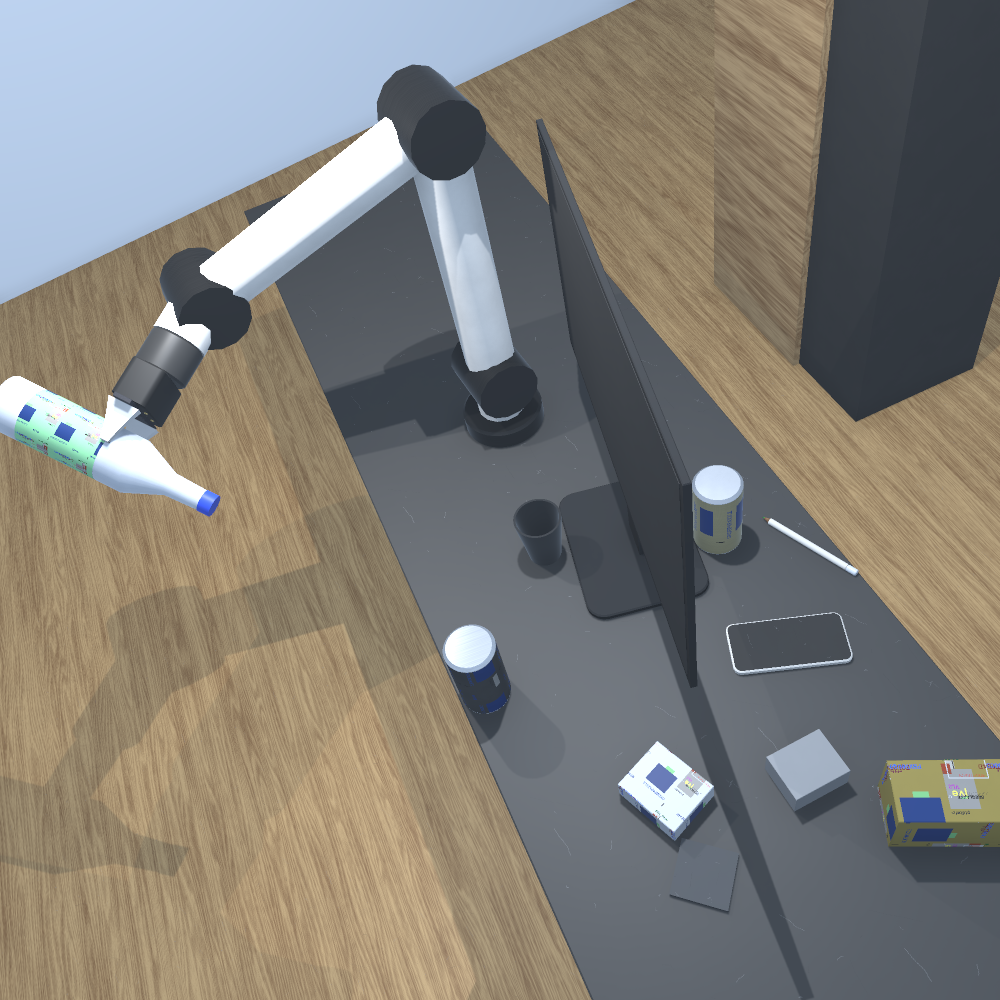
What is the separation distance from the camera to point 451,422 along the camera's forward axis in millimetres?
1574

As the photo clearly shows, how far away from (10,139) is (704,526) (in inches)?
105.01

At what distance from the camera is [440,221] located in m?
1.218

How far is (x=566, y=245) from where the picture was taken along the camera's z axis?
3.869 feet

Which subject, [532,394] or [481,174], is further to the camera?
[481,174]

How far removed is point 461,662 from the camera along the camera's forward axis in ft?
3.801

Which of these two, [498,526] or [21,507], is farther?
[21,507]

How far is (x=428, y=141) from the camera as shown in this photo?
1105 mm

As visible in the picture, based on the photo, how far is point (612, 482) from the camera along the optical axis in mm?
1441

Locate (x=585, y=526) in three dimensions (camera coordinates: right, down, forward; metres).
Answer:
(0.123, 0.038, 1.388)

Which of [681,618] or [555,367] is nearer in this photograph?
[681,618]

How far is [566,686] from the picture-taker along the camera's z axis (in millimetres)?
1250

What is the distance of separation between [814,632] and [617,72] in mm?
2807

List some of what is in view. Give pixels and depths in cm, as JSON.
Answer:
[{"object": "pen", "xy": [812, 546], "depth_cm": 130.4}, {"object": "can", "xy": [717, 509], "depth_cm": 124.8}]

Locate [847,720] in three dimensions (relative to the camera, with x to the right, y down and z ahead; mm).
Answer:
(418, 265, 1159)

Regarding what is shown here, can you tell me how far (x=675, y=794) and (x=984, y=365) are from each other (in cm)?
171.4

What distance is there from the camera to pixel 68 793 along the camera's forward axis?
2.066 m

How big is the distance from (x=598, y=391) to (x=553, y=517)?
20.5 cm
